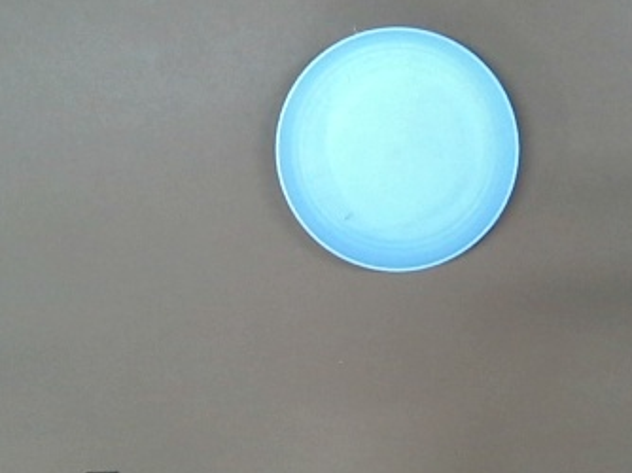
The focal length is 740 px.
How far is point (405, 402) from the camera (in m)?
0.66
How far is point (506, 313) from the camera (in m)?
0.64
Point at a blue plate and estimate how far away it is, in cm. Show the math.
Location: (398, 148)
Edge pixels: (275, 149), (519, 149)
Apparent span = 519 - 275 = 244 px
True span: about 19.9 cm
Distance from the camera = focal length * true span / apparent span = 740 * 19.9 / 244 = 60.4 cm
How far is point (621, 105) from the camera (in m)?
0.60
